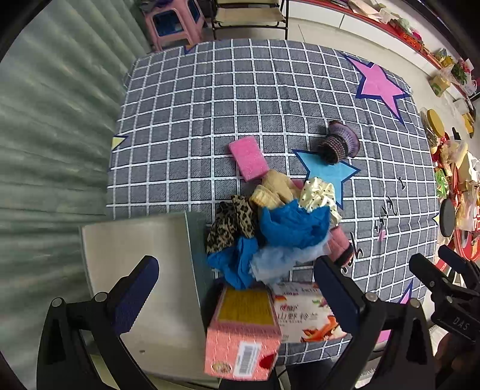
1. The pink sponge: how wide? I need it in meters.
About 0.047 m.
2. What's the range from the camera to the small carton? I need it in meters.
About 0.153 m.
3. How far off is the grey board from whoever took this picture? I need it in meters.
About 0.226 m.
